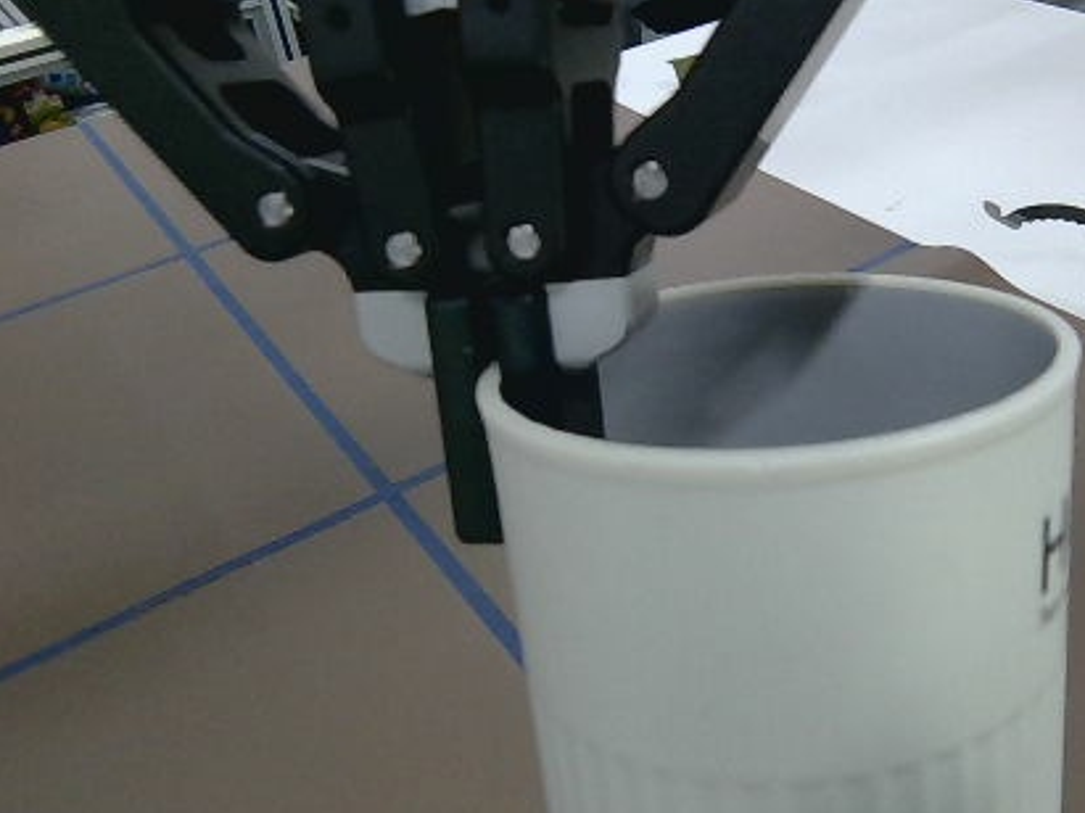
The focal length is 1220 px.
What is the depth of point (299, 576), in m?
0.63
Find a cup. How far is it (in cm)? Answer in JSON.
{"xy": [795, 582], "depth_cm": 14.6}
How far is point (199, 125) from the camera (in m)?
0.18
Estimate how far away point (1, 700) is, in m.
0.58
